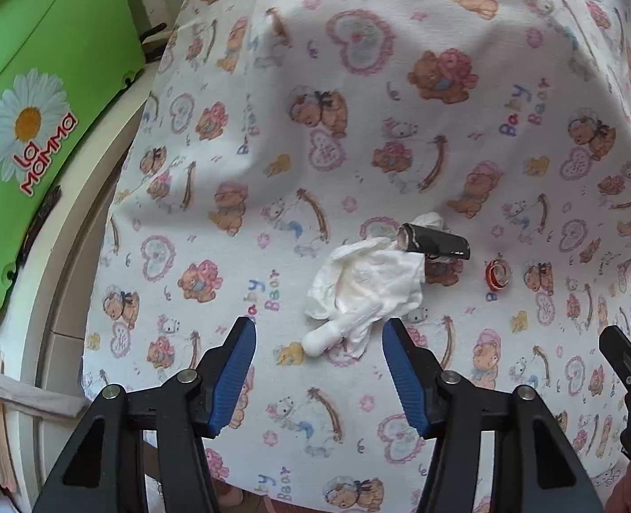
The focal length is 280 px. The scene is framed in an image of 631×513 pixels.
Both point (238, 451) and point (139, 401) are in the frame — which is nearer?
point (139, 401)

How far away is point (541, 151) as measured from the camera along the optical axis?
10.6cm

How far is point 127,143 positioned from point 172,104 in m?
0.102

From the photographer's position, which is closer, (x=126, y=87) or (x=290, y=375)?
(x=290, y=375)

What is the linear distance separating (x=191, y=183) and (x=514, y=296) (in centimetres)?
24.2

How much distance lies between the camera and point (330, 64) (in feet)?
0.376

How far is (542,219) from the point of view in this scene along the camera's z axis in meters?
0.143

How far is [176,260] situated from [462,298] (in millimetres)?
204

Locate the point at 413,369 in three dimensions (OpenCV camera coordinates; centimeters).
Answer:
(3.1, 3.6, 7.8)

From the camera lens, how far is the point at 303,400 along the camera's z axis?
5.86 inches

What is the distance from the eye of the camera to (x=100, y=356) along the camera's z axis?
0.514 feet

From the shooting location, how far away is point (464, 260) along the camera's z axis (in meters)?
0.172

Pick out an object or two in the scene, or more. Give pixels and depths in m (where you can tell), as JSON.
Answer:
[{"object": "small red-and-white curled scrap", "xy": [498, 275], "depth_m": 0.157}, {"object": "dark rolled wrapper", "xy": [433, 242], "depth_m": 0.140}, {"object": "white ledge", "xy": [74, 183]}, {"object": "green plastic bin", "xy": [39, 102]}, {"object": "bear-print cloth", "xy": [409, 110], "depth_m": 0.119}, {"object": "crumpled white tissue", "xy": [367, 287], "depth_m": 0.150}]

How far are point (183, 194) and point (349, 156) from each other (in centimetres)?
11.2

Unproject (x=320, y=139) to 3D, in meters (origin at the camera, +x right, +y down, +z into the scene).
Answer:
(0.003, -0.069, 0.152)

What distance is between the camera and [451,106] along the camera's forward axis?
0.358 ft

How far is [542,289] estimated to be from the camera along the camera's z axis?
0.538 ft

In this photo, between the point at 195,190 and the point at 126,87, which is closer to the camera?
the point at 195,190
